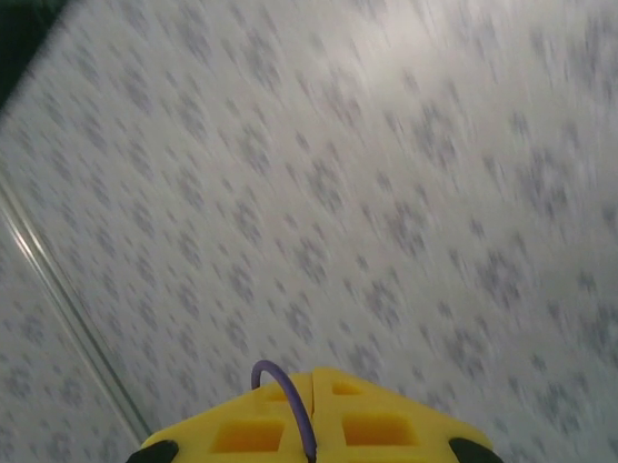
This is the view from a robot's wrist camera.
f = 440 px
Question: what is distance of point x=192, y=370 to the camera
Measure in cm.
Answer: 66.8

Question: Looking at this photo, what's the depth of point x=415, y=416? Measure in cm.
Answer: 7.0

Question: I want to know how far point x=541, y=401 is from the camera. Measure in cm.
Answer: 37.8

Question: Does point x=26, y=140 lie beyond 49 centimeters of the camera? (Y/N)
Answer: Y

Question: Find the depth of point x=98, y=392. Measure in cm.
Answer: 78.7

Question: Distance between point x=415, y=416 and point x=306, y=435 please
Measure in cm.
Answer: 1.8

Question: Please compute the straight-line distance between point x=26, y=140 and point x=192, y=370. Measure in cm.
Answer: 44.4

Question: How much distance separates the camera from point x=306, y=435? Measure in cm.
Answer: 6.5

